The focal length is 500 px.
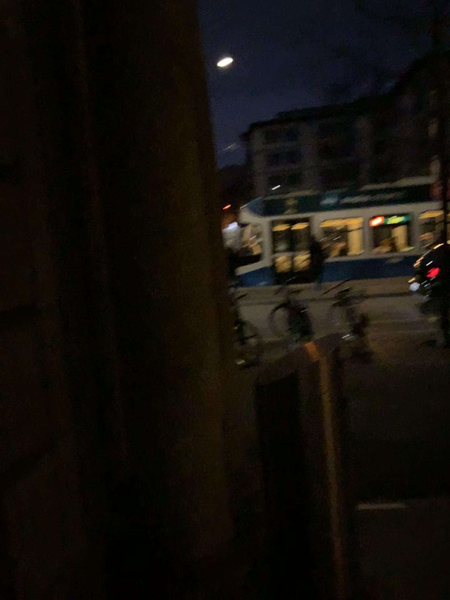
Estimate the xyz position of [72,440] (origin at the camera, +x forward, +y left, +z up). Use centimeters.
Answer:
(211, 64, -62)

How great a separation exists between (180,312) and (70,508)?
3.10ft

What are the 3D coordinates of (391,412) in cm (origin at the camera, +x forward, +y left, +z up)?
(461, -154, -109)

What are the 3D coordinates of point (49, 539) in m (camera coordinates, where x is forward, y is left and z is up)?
(1.88, 0.65, -0.92)

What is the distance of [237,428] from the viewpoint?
2.67 metres

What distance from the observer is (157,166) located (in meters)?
1.82

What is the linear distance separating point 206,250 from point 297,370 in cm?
59

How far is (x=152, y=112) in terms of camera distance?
1.81 meters

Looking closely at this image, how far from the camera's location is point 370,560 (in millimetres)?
2213

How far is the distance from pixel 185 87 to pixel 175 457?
4.63 feet

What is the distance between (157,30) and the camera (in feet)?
5.99

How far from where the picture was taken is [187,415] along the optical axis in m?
1.92

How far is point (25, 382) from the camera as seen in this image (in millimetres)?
1798

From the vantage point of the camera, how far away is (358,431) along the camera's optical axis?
4152 mm

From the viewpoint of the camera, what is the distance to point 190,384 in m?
1.91
